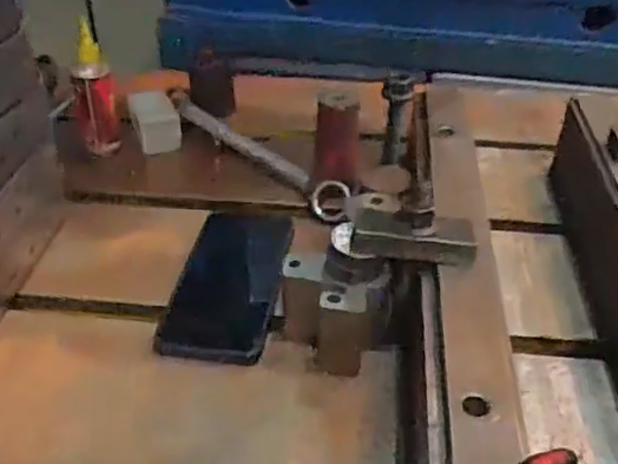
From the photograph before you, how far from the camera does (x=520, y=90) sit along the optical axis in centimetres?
88.4

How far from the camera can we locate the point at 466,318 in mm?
414

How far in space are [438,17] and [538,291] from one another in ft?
2.297

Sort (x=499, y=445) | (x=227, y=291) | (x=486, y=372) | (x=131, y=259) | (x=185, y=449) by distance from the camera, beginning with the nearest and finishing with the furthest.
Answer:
(x=499, y=445) → (x=486, y=372) → (x=185, y=449) → (x=227, y=291) → (x=131, y=259)

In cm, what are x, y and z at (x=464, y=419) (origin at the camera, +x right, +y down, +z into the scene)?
(7.9, 9.6, 35.7)

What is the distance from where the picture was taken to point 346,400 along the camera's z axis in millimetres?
465

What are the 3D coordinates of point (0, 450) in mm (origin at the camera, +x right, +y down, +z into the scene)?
(-183, 129, 412)

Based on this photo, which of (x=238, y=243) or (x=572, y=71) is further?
(x=572, y=71)

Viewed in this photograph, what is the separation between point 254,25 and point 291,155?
0.492 meters

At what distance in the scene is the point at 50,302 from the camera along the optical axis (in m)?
0.536

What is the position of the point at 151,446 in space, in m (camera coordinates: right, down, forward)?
(-0.098, 0.134, 0.433)

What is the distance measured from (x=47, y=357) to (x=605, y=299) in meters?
0.406

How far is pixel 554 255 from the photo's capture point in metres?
0.599

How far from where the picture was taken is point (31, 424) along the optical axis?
43.6 centimetres

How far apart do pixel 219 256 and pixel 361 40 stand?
0.722 meters

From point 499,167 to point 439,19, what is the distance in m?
0.524

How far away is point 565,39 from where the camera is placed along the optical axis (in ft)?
3.575

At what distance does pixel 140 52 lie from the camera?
3.403 feet

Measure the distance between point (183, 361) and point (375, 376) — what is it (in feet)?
0.443

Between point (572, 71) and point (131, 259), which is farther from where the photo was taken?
point (572, 71)

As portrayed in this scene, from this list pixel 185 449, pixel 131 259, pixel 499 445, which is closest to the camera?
pixel 499 445

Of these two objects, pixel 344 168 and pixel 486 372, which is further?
pixel 344 168

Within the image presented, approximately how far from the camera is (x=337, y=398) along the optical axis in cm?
46.5
